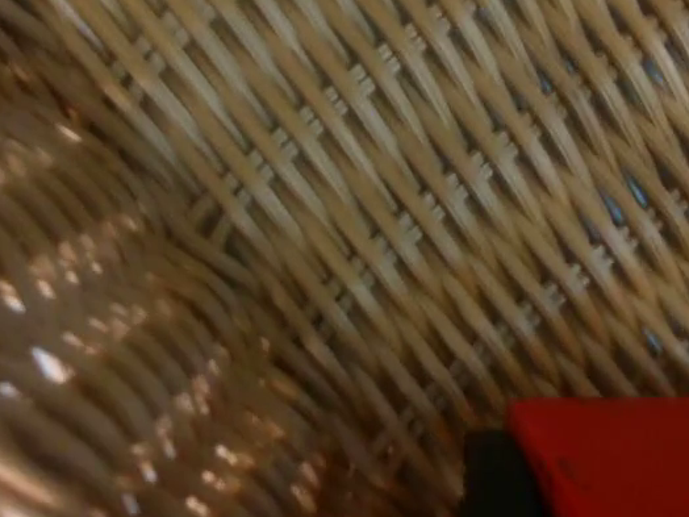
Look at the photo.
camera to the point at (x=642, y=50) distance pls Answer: The point at (x=642, y=50) sits about 0.14 meters away.
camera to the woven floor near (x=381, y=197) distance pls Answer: The woven floor near (x=381, y=197) sits about 0.13 meters away.
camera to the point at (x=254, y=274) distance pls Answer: The point at (x=254, y=274) sits about 0.13 meters away.
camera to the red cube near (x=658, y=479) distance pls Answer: The red cube near (x=658, y=479) sits about 0.09 meters away.
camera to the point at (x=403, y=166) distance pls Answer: The point at (x=403, y=166) sits about 0.13 meters away.
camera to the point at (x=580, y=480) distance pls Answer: The point at (x=580, y=480) sits about 0.09 meters away.
